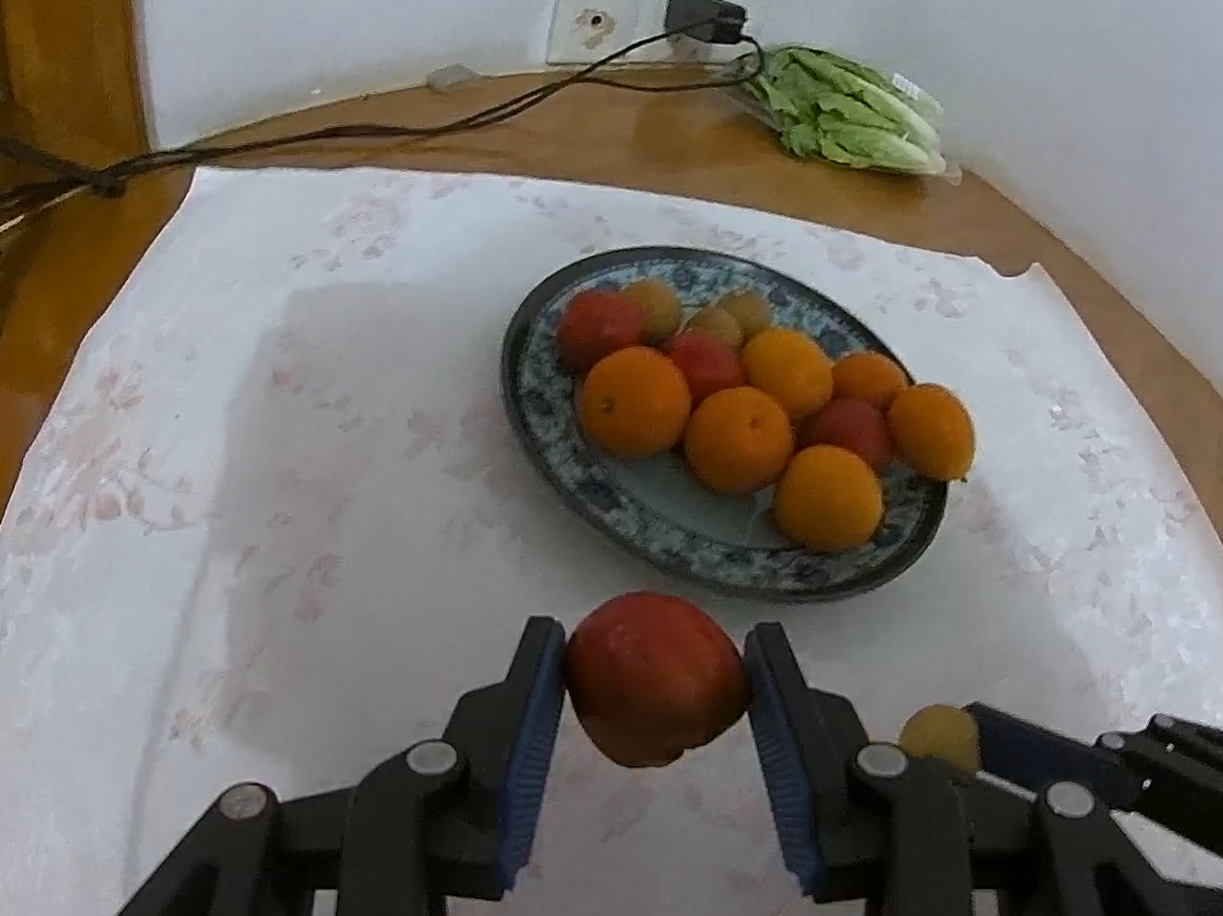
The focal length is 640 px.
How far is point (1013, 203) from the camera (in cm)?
58.7
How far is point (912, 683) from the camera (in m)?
0.194
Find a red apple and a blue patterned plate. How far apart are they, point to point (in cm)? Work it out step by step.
Red apple: pixel (655, 681), depth: about 10.3 cm
Blue patterned plate: pixel (725, 544), depth: about 20.3 cm
Difference in the image plane: about 2.6 cm
Depth difference = 20.3 - 10.3 = 10.0 cm
Total distance = sqrt(difference in the image plane^2 + depth difference^2) = sqrt(2.6^2 + 10.0^2) = 10.3 cm
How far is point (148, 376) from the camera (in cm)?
18.9
